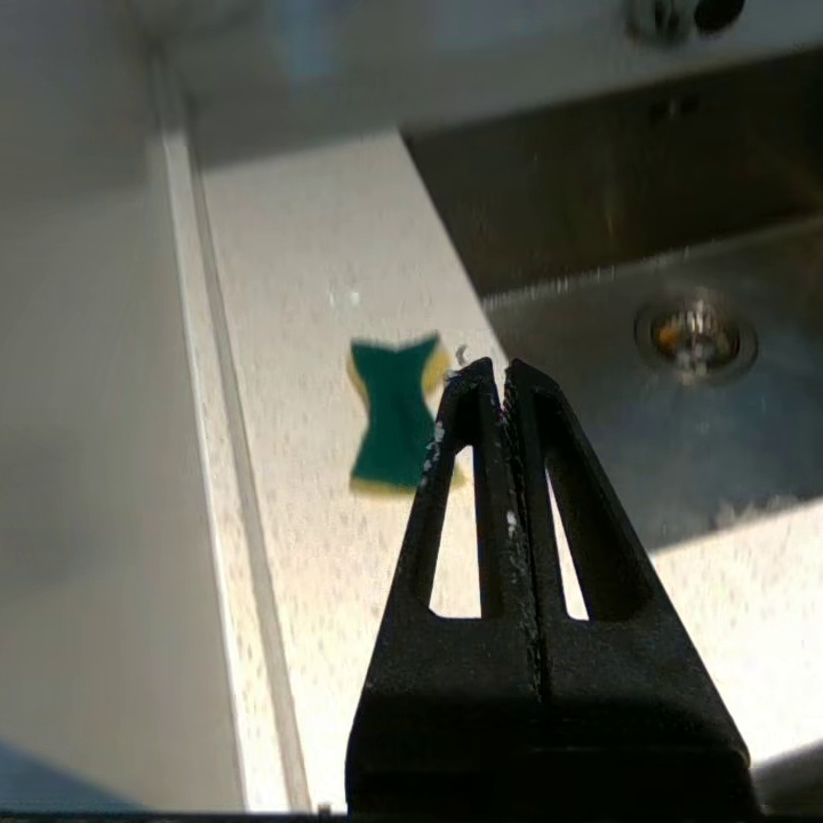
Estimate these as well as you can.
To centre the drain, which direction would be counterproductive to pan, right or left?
left
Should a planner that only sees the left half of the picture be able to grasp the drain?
no
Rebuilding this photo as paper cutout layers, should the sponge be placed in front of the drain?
yes
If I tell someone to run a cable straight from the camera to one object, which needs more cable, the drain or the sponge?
the drain
